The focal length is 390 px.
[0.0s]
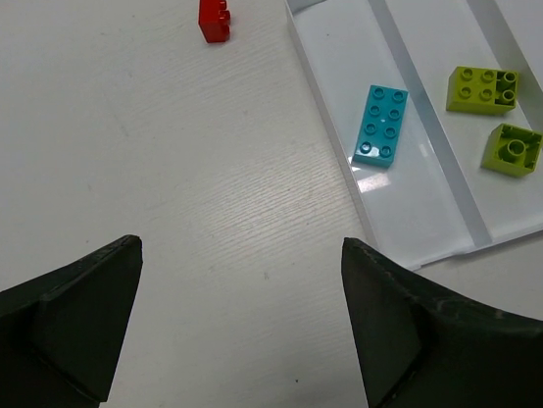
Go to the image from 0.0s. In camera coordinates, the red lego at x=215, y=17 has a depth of 14 inches.
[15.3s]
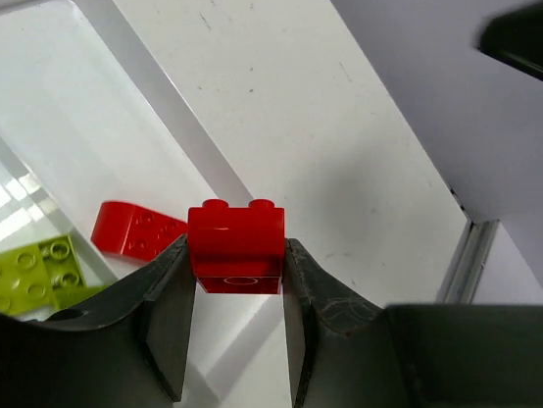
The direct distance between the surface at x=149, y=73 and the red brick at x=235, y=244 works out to 7 inches.
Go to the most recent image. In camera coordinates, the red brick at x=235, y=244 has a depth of 5 inches.
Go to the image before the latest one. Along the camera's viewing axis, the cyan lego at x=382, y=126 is 13 inches out.
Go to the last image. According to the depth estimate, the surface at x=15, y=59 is 9 inches from the camera.
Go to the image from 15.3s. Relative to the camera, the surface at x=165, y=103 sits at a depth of 10 inches.
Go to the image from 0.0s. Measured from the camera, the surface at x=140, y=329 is 13 inches away.
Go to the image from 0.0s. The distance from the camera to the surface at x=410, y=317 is 3 inches.
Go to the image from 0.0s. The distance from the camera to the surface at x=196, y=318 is 13 inches.
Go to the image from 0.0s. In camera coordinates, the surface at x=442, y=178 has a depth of 13 inches.
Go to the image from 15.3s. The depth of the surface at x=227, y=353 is 10 inches.
